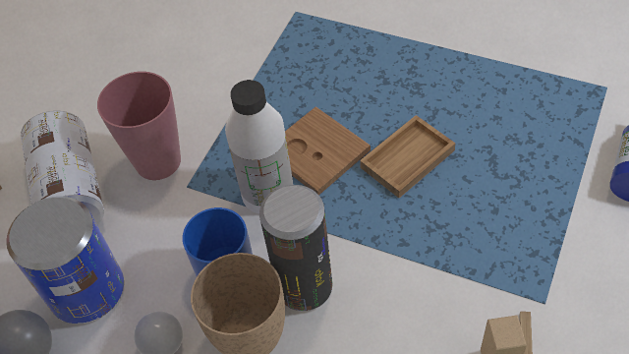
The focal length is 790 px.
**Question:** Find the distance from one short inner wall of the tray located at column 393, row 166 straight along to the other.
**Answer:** 7cm.

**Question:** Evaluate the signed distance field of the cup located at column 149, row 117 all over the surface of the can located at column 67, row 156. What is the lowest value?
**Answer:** 3cm.

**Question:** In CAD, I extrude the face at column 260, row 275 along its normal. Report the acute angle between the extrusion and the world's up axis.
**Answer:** 87 degrees.

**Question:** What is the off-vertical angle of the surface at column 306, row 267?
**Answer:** 0 degrees.

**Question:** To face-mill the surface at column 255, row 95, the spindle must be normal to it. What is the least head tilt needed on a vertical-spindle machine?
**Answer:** 1 degree.

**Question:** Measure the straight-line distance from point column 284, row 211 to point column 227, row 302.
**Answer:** 13cm.

